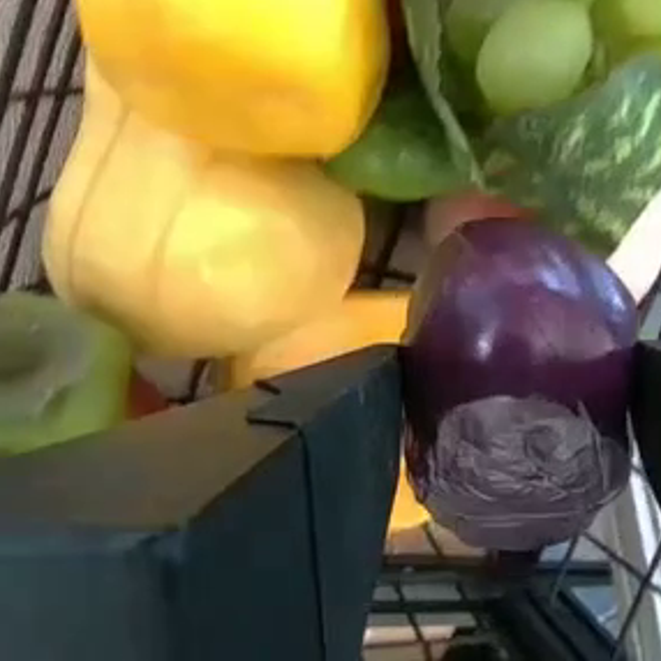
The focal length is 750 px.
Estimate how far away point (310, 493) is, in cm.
6.1
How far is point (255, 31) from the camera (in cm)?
10.6
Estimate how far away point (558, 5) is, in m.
0.122
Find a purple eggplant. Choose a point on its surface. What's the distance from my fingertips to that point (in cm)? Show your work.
Where the fingertips would meet: at (511, 382), depth ~ 11.0 cm
Purple eggplant: at (521, 322), depth ~ 9.8 cm
Ahead = object depth - fingertip depth = 9.8 - 11.0 = -1.2 cm
Right of the fingertips ~ 0.0 cm
Down from the fingertips ~ -1.0 cm
Straight-line distance = sqrt(ahead**2 + right**2 + down**2) = sqrt((-1.2)**2 + 0.0**2 + (-1.0)**2) = 1.6 cm
